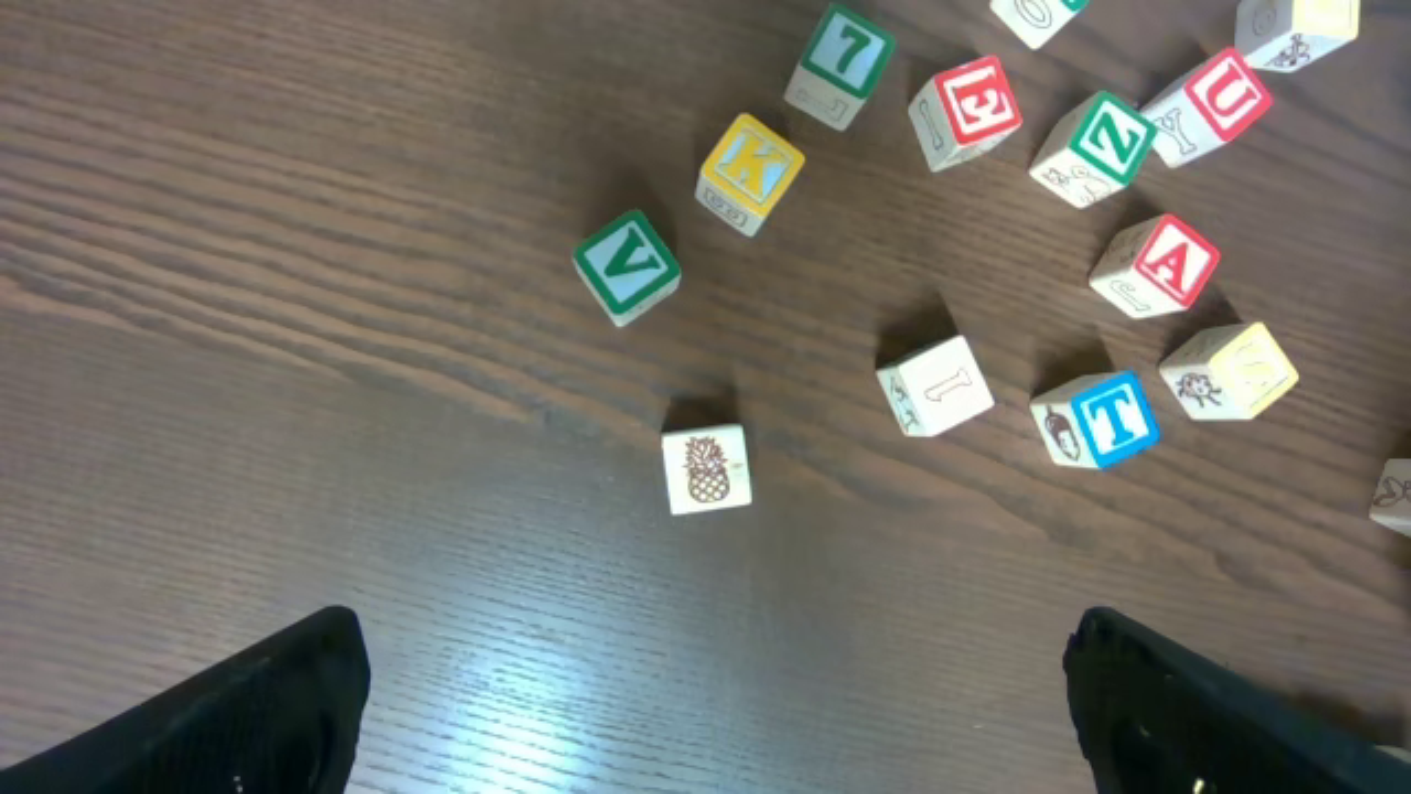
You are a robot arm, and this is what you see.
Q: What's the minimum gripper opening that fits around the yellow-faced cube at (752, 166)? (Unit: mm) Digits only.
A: 30
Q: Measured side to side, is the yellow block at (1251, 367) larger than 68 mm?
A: No.
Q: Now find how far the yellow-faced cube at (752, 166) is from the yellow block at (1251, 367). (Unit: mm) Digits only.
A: 217
